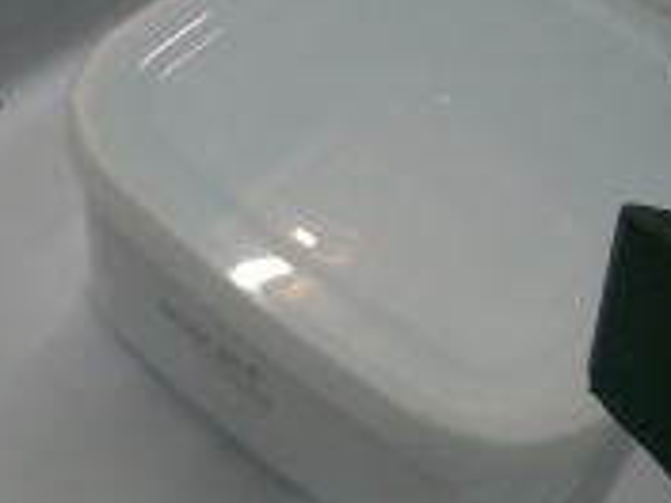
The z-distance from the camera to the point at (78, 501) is 6.6 inches.
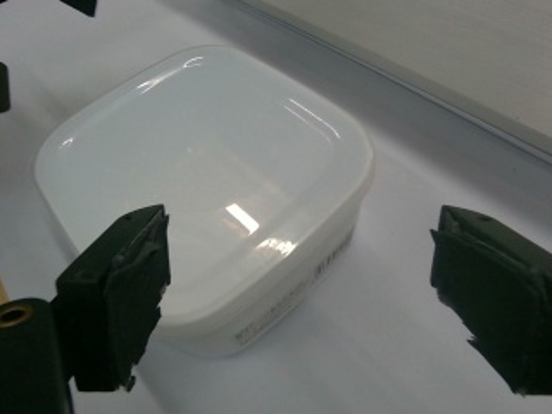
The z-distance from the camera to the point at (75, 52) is 12.6 inches.
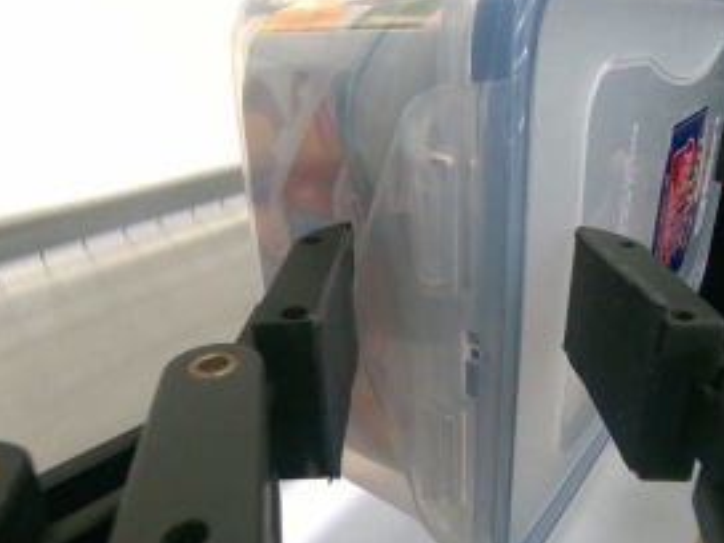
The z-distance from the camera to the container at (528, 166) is 3.9 inches.
